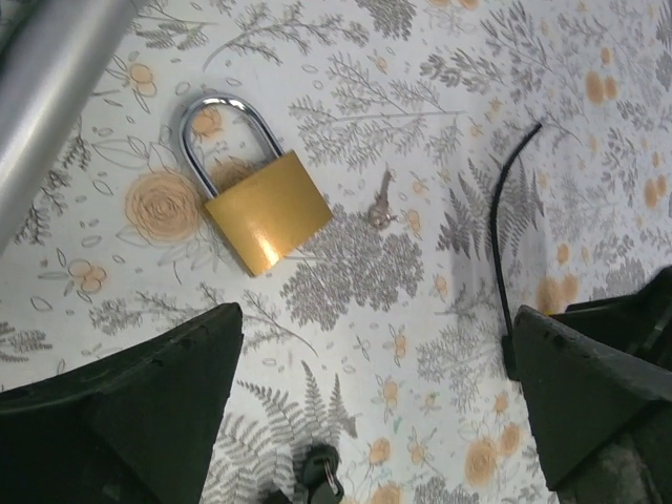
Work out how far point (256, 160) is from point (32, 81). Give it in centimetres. 11.6 cm
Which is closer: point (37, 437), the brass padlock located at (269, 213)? Point (37, 437)
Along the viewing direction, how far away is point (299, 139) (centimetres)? 30.0 cm
